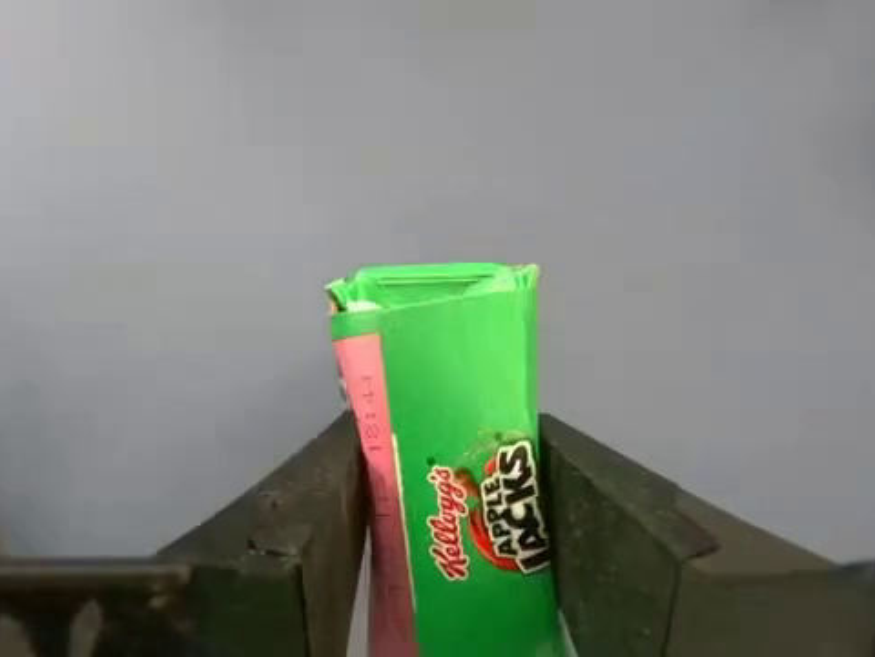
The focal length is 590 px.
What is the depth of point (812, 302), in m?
0.302
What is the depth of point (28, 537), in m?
0.229
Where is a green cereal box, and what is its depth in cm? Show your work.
Position in the image: (443, 455)
Edges: (368, 470), (539, 454)
Apparent span = √((539 - 368)² + (470 - 454)²) = 172 px
Real span ≈ 2.6 cm
Distance from the camera = focal length × real span / apparent span = 590 × 2.6 / 172 = 8.9 cm
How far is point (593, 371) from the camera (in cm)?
27.7
